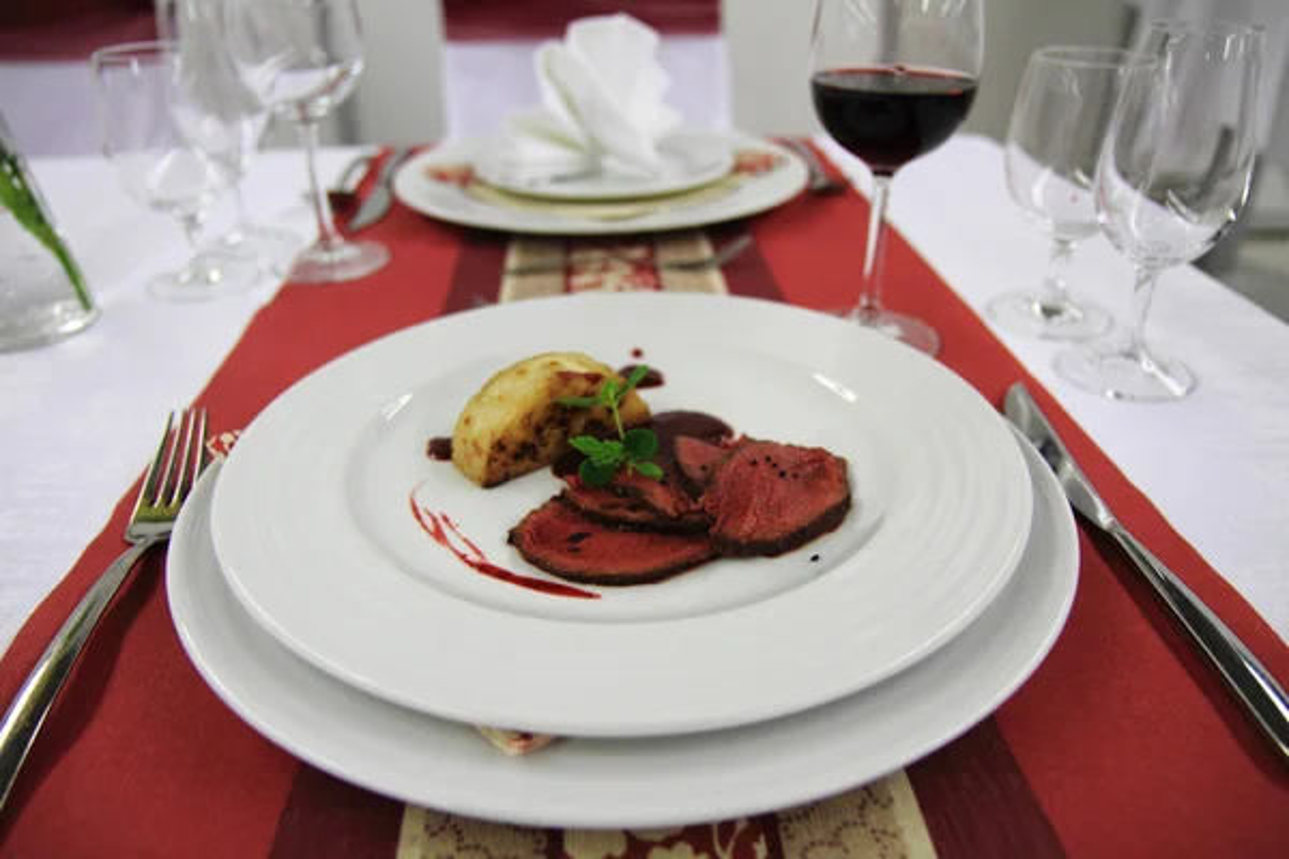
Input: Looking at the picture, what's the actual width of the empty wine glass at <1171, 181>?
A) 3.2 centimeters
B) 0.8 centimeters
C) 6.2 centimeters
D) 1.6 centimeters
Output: C
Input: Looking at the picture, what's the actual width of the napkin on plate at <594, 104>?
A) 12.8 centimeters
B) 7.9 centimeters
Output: A
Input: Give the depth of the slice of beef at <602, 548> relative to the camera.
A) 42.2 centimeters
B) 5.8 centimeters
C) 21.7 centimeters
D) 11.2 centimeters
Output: A
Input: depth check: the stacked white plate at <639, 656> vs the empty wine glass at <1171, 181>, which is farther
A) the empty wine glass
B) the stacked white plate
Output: A
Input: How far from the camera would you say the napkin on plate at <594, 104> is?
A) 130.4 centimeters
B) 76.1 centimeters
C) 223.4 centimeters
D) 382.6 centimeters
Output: B
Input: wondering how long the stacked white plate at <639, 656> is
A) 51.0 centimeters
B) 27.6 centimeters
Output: B
